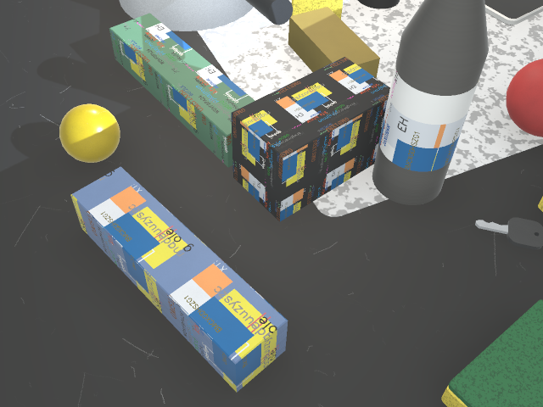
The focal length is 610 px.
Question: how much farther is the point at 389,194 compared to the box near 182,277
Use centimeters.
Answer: ~10 centimeters

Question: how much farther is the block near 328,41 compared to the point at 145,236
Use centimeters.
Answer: ~18 centimeters

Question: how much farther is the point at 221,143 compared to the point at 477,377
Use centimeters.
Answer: ~14 centimeters

